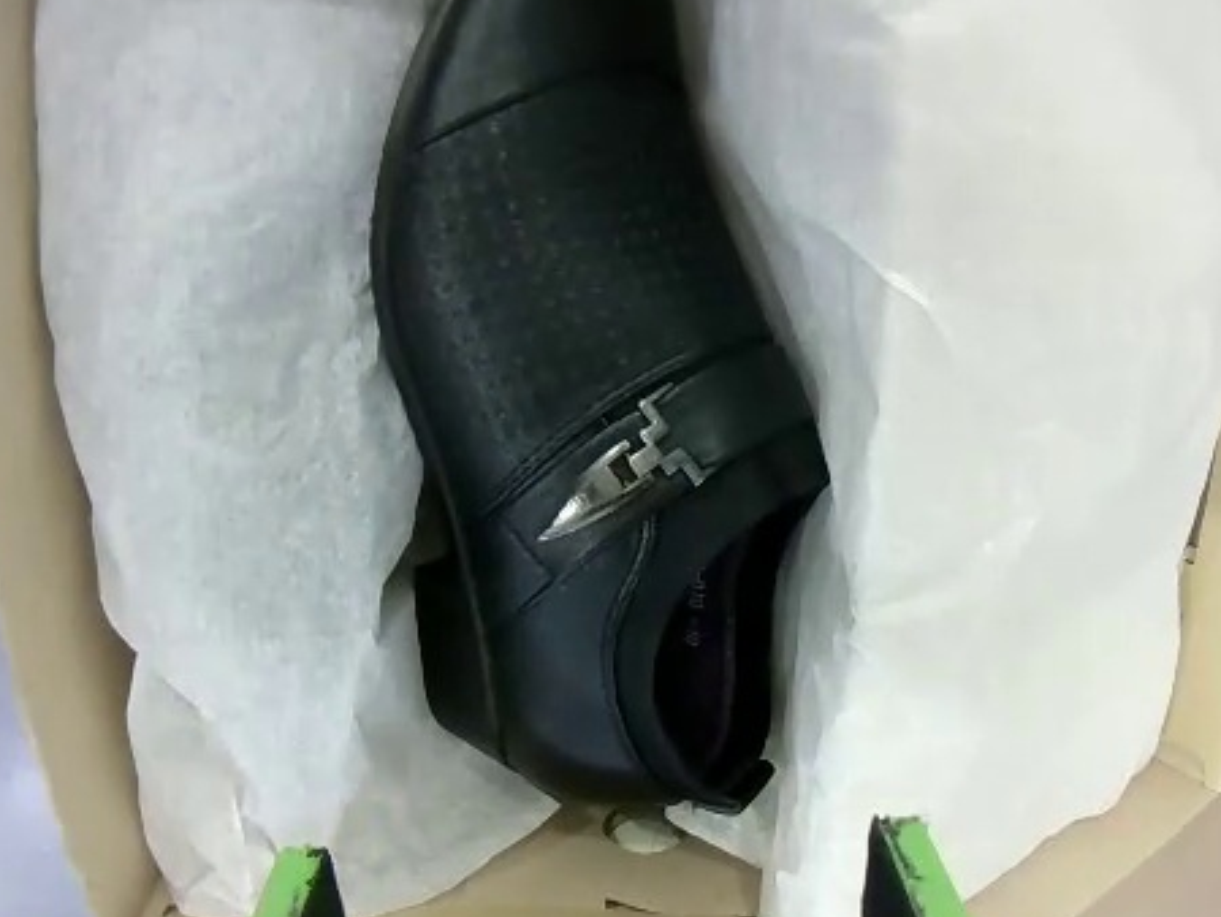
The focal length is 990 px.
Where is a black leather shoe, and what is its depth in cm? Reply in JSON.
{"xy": [609, 411], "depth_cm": 23.6}
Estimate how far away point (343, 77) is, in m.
0.212
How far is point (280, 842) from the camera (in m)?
0.274
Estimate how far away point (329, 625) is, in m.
0.248
